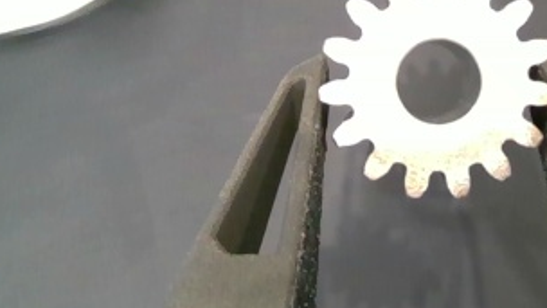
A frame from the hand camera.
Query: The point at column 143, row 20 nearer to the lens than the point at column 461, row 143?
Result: no
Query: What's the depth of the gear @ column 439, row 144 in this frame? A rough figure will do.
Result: 10 cm
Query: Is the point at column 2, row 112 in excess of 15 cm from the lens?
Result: yes
